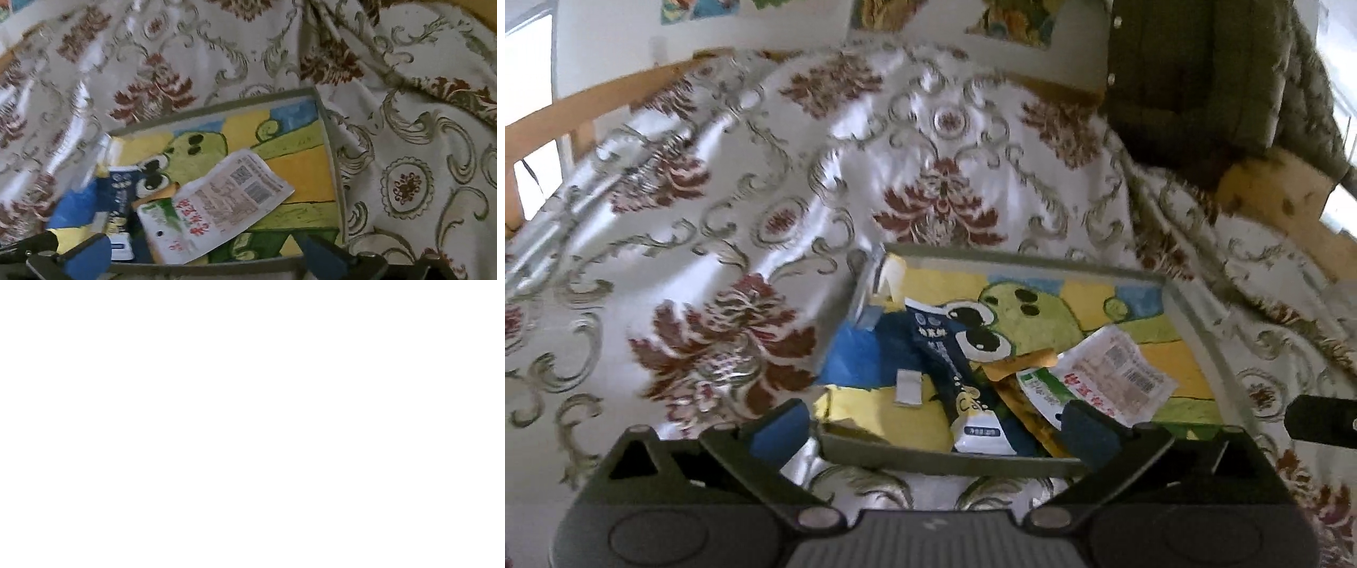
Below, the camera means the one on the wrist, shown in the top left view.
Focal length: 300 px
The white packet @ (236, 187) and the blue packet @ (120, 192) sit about 170 millimetres from each other.
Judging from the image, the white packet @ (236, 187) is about 161 millimetres long.
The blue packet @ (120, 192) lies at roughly 409 millimetres from the camera.
